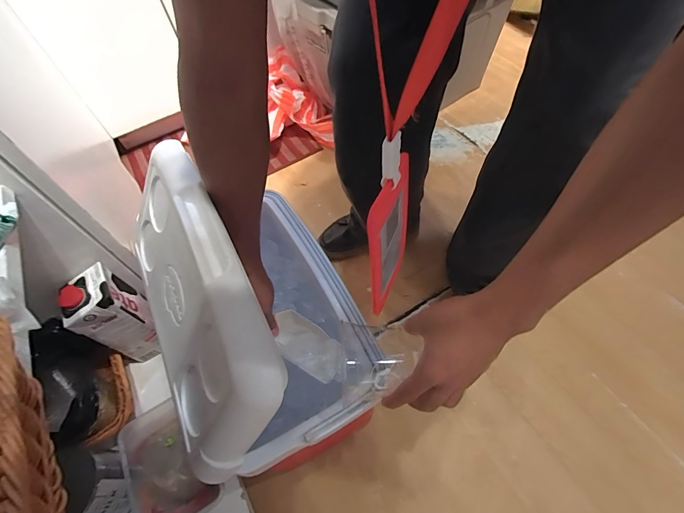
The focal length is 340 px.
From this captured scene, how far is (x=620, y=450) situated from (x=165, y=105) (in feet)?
4.567

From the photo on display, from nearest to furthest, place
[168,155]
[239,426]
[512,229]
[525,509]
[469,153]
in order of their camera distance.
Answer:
[239,426], [168,155], [512,229], [525,509], [469,153]

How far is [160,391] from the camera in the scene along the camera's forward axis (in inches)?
24.53

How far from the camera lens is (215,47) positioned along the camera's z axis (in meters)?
0.270

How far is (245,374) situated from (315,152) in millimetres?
927

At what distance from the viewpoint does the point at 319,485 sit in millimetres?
616

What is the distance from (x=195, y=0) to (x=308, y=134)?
911 mm

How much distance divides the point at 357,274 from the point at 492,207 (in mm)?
386

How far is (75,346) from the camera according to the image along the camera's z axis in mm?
588

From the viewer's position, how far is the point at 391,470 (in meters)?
0.619

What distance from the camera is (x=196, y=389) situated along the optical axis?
0.368 metres

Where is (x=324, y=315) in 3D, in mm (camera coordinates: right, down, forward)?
(-29, 99, 578)

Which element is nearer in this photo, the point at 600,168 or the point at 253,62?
the point at 600,168

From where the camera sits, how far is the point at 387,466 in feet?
2.046

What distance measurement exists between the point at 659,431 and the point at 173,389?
0.815 m

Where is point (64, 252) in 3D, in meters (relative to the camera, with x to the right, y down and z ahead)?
(-0.387, -0.006, 0.481)

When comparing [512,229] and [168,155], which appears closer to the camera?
[168,155]

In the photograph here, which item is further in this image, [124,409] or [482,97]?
[482,97]

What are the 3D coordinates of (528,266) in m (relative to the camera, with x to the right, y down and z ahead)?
(0.147, 0.008, 0.272)

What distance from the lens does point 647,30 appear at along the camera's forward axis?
1.104 feet

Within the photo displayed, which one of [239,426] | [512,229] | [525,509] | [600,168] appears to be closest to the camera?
[600,168]

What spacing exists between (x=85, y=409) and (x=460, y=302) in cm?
58.3

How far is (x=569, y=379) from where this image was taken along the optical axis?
0.661 meters
